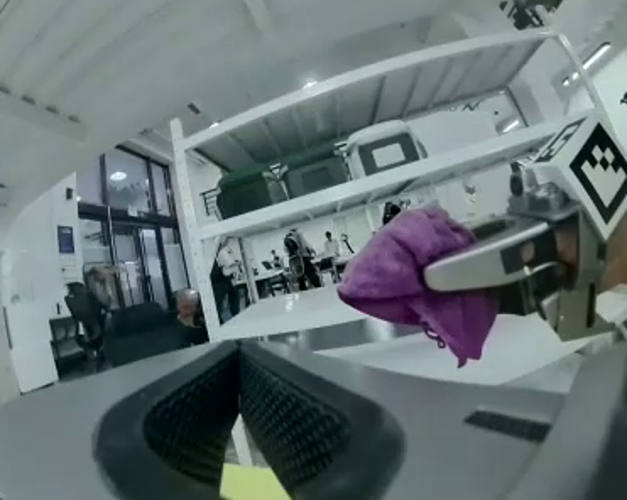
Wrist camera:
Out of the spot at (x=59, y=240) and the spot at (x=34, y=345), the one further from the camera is the spot at (x=59, y=240).
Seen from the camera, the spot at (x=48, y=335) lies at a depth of 1.9 m.
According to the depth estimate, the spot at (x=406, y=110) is 1.4 m from the camera.
